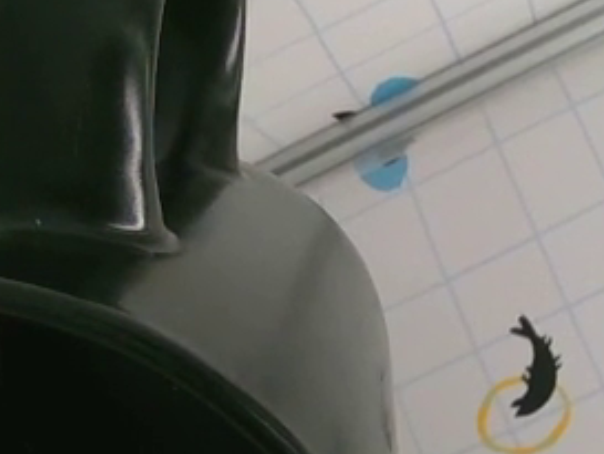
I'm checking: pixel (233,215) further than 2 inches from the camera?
Yes.
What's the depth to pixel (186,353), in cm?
7.2
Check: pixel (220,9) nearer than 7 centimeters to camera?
No.
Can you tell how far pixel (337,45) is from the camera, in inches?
27.0
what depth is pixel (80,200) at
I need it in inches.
3.5
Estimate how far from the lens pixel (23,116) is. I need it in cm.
8.7
